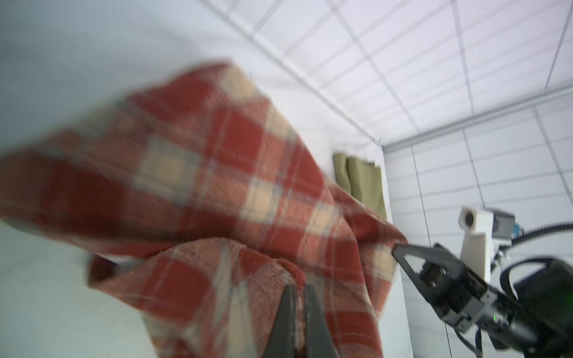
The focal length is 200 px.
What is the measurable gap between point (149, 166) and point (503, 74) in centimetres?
74.1

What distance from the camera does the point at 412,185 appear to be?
2.458ft

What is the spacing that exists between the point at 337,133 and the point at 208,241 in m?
0.451

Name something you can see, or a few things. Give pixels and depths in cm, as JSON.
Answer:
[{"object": "olive-khaki skirt", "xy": [363, 180], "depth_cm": 54.2}]

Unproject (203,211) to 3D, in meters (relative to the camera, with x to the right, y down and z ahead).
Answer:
(-0.091, 0.029, 0.197)

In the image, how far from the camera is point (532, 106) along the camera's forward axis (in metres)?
0.566

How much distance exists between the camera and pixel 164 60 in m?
0.250

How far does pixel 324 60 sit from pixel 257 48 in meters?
0.156

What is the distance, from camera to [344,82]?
51.2 centimetres

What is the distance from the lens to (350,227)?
300 mm

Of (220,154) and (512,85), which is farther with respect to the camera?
(512,85)

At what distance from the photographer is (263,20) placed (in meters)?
0.375

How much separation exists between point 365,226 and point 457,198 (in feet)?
1.795

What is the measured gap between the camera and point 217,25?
0.322m

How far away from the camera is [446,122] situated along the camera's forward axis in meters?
0.678

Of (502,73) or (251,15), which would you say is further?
(502,73)

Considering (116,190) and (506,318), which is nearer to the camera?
(116,190)

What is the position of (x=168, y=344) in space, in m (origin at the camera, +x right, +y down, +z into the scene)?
(-0.110, 0.131, 0.172)
